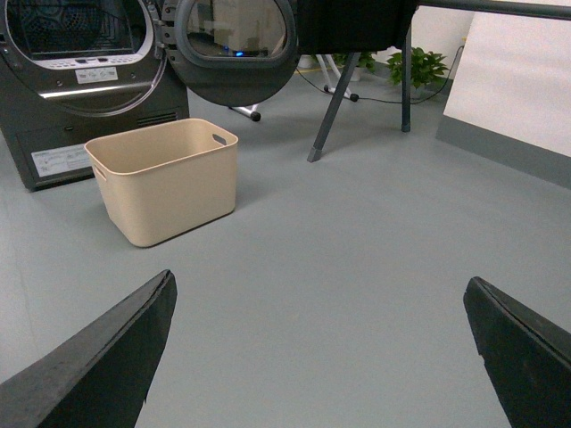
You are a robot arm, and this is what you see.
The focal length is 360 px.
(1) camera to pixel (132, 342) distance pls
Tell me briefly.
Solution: I'd estimate 77 millimeters.
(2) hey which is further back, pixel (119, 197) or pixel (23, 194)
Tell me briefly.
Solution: Pixel (23, 194), by depth.
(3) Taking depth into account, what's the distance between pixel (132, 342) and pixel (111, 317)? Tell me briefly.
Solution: About 7 millimeters.
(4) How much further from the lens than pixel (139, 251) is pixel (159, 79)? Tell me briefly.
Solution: The gap is 267 millimeters.
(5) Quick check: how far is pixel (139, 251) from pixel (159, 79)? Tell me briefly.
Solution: Just about 626 millimeters.
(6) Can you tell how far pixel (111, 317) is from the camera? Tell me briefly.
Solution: 77 millimeters, roughly.
